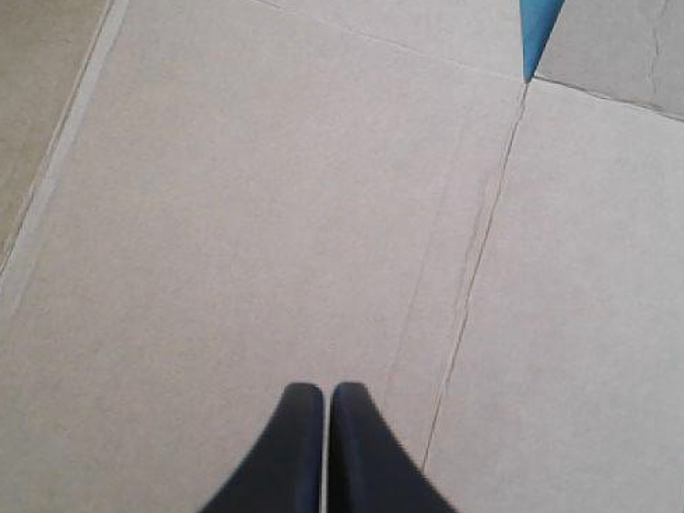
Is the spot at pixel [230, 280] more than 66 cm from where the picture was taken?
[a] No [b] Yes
[a]
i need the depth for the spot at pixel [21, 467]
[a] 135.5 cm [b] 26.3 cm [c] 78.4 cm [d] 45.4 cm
[b]
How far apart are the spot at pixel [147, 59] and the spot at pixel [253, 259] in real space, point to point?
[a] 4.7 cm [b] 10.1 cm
[b]
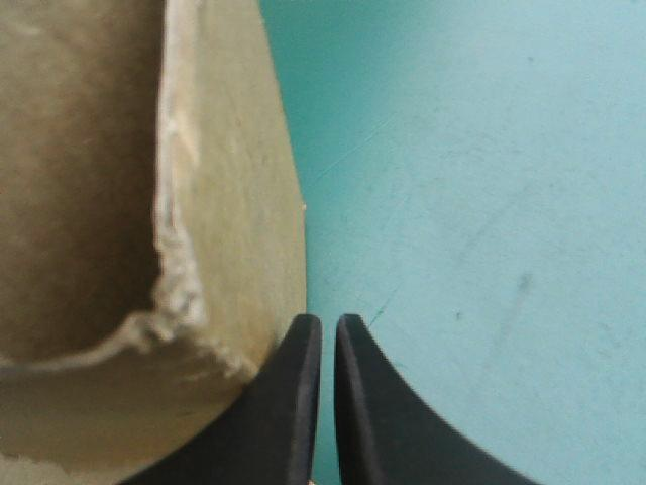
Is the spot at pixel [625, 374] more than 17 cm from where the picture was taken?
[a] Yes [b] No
[a]
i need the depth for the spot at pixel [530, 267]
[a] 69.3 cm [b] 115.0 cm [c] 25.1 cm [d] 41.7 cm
[c]
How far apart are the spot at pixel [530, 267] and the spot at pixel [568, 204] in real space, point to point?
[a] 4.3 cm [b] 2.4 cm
[a]
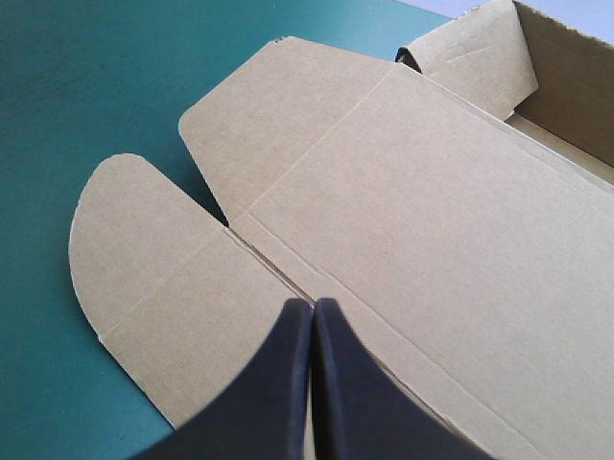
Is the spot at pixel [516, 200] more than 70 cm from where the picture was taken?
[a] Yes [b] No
[b]
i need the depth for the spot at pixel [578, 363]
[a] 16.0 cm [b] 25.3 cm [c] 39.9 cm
[b]
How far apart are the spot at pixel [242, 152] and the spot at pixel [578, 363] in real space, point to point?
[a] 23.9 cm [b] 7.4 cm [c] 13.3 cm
[a]
